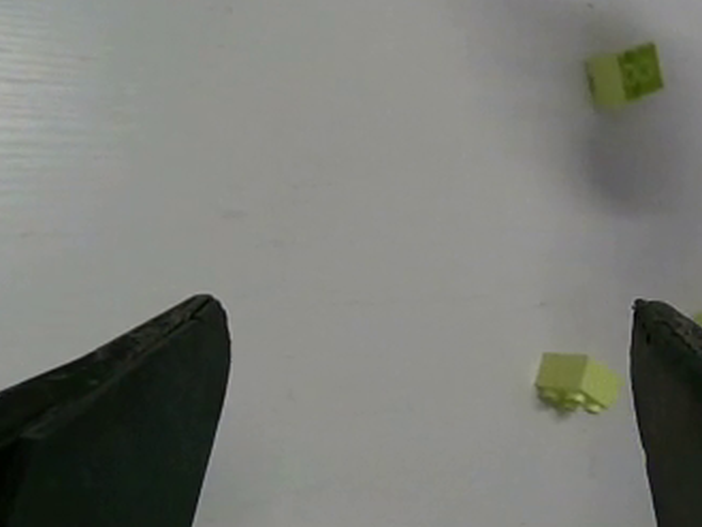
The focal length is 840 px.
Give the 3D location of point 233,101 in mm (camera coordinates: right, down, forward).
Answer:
(-46, -65, 341)

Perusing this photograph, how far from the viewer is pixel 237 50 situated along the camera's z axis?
343 mm

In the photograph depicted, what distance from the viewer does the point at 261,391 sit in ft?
1.138

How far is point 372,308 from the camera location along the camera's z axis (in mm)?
384

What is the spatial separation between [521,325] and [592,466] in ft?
0.345

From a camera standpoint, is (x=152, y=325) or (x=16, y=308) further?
(x=16, y=308)

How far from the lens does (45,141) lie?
29.7 cm

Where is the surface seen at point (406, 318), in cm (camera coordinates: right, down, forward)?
(2.7, 2.6, 39.6)

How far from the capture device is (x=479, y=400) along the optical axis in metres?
0.425

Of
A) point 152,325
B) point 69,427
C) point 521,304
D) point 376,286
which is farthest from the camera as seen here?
point 521,304

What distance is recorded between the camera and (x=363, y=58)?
38.3cm

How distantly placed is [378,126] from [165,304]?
5.11 inches

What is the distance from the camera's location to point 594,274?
48.8 centimetres

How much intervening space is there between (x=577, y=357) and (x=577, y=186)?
104mm

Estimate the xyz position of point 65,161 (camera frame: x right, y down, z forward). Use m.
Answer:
(-0.098, -0.036, 0.301)

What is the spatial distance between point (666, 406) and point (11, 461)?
8.5cm

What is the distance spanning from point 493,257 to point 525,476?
11.9cm

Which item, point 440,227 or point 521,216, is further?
point 521,216

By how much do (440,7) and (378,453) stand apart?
0.219 meters

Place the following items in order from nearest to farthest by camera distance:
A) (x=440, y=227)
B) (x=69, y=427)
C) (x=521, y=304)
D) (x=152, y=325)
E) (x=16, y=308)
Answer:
(x=69, y=427) < (x=152, y=325) < (x=16, y=308) < (x=440, y=227) < (x=521, y=304)

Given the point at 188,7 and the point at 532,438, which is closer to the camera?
the point at 188,7

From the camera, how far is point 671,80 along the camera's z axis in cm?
55.0

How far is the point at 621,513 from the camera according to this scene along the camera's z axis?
1.645 ft
